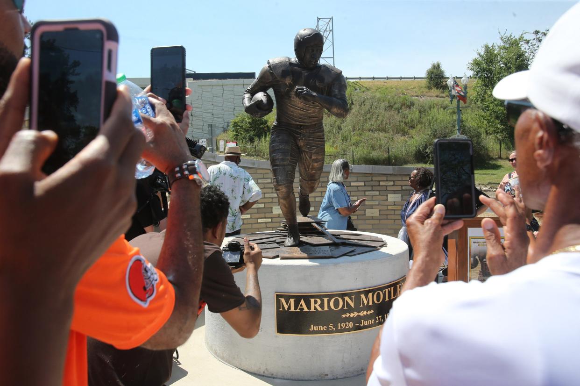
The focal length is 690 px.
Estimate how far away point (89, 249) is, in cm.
84.6
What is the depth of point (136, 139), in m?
0.881
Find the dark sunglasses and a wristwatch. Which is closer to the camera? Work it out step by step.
Dark sunglasses: at (524, 106), depth ≈ 110.9 cm
Wristwatch: at (190, 172), depth ≈ 127.5 cm
Compare the depths: 110.9 < 127.5
Answer: dark sunglasses
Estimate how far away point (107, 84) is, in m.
0.916
